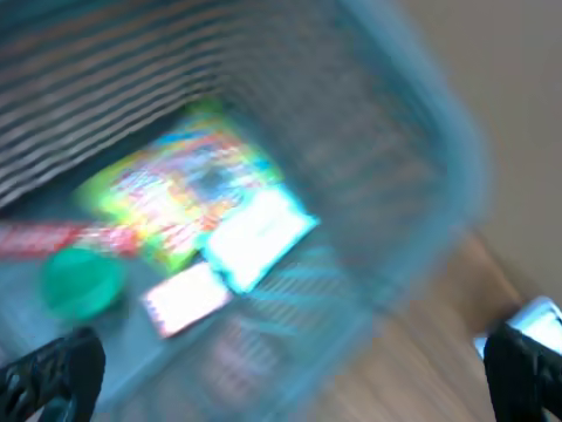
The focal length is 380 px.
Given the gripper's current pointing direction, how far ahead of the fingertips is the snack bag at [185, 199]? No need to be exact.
33 cm
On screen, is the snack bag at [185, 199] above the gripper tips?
yes
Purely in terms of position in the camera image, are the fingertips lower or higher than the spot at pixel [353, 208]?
lower
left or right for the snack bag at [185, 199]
left
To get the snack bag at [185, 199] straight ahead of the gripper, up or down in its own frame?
down
